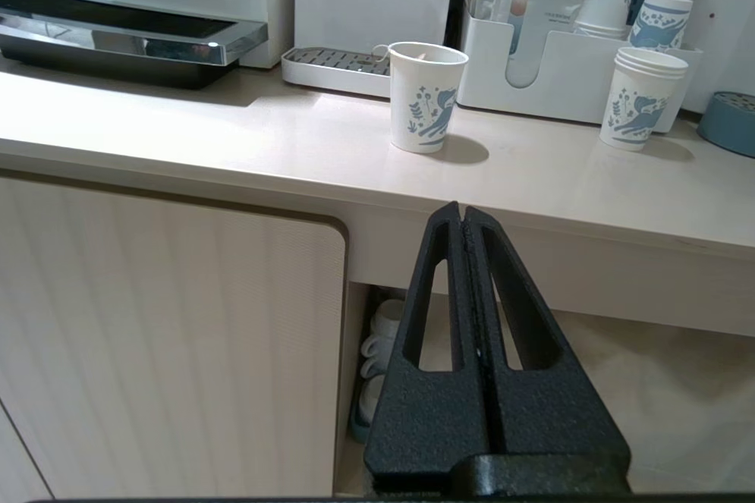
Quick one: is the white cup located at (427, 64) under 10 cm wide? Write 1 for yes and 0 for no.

1

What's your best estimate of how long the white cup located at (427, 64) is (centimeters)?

Around 10.8 cm

